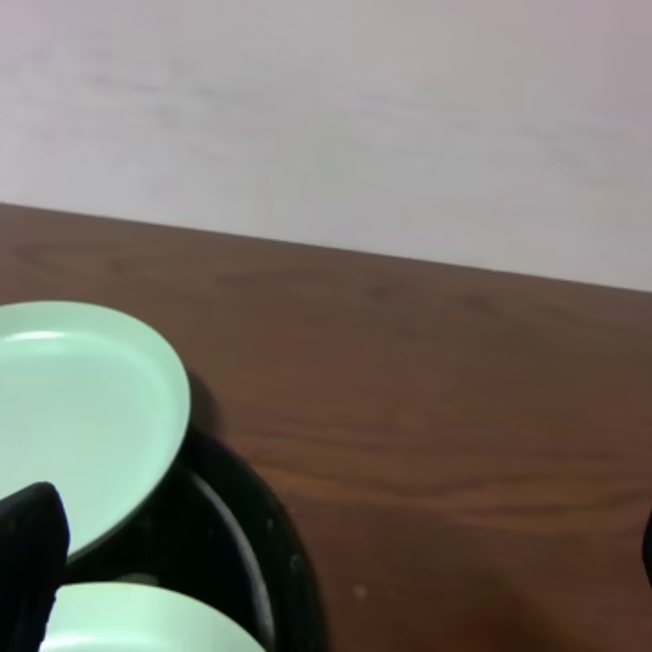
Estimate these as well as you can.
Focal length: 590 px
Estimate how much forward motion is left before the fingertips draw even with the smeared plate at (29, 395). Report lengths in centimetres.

21.2 centimetres.

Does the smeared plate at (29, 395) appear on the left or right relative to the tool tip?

Left.

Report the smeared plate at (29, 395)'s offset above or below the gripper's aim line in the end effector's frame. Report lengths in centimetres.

Down 10.4 centimetres.

